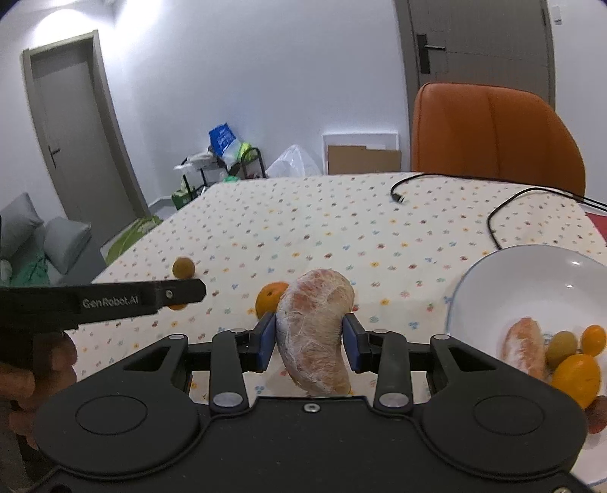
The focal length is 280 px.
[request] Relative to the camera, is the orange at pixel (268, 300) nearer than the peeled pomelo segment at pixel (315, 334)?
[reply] Nope
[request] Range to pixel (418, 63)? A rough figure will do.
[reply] 1.17 m
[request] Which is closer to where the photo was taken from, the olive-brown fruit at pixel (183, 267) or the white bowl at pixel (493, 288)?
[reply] The white bowl
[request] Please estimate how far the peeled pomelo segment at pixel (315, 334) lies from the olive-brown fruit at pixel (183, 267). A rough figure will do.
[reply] 0.23 m
